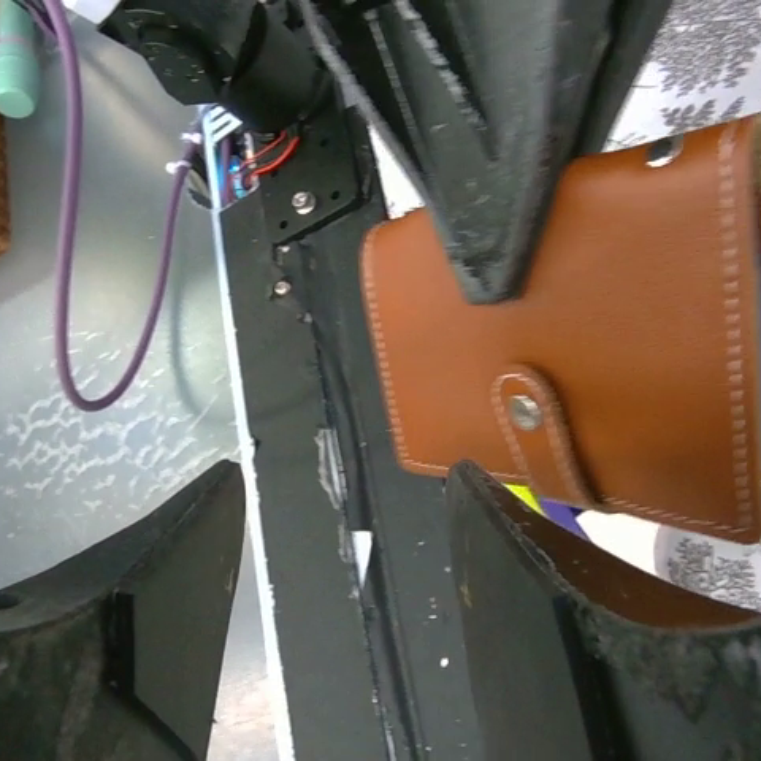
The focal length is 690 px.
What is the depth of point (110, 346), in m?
0.518
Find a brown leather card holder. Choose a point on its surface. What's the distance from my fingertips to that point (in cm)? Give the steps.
Where the fingertips would meet: at (343, 473), depth ≈ 14.9 cm
Brown leather card holder: at (595, 384), depth ≈ 15.2 cm
Ahead = object depth − fingertip depth = 15.2 − 14.9 = 0.3 cm
Right of the fingertips ≈ 5.6 cm
Down from the fingertips ≈ -1.9 cm
Distance = √(ahead² + right² + down²) = √(0.3² + 5.6² + (-1.9)²) = 5.9 cm
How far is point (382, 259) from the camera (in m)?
0.191
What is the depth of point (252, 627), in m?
0.394
